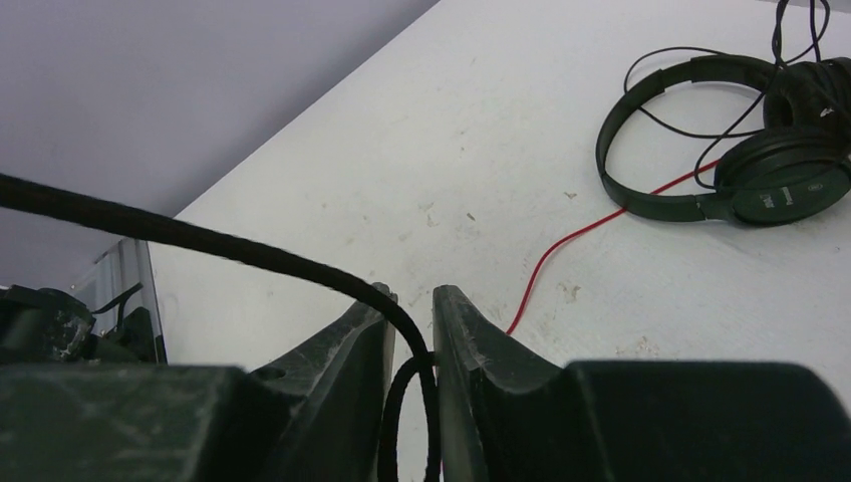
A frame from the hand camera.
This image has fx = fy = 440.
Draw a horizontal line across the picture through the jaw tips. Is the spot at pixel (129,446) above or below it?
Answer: Below.
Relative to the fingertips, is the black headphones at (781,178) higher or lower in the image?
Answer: Higher.
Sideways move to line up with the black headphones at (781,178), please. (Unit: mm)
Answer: Right: 222 mm.
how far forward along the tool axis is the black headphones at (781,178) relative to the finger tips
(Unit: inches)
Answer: 4.5 in.
